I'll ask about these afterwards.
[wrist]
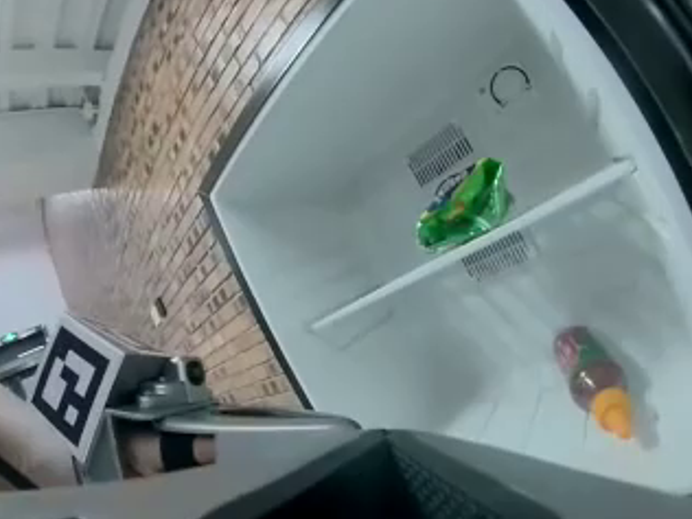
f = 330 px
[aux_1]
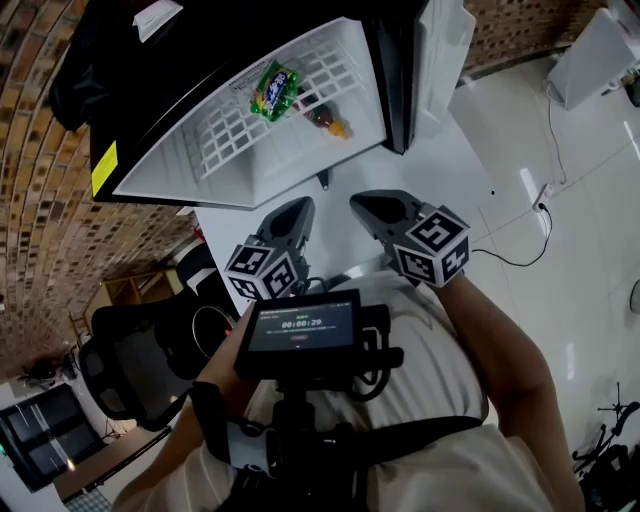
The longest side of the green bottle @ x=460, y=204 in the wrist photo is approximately 8.7 cm.
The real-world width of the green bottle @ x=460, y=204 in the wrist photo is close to 4.4 cm.
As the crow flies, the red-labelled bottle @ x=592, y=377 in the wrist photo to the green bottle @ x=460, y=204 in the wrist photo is 19.6 cm.
